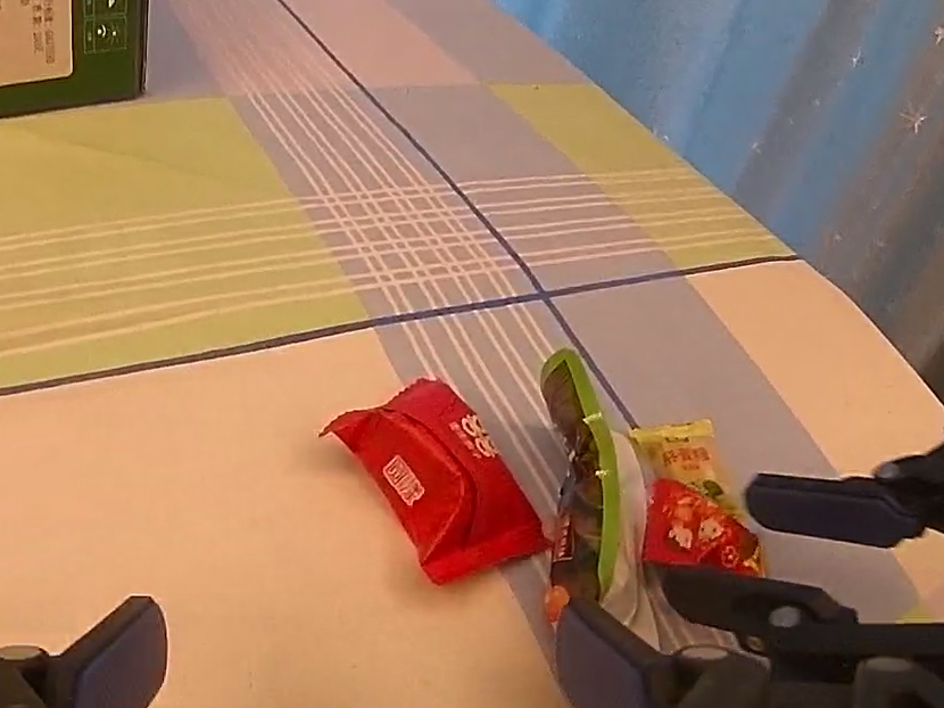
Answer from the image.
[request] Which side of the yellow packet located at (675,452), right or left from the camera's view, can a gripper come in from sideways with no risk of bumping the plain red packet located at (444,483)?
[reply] right
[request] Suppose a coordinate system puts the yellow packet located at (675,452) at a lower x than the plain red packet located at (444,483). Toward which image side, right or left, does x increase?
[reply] left
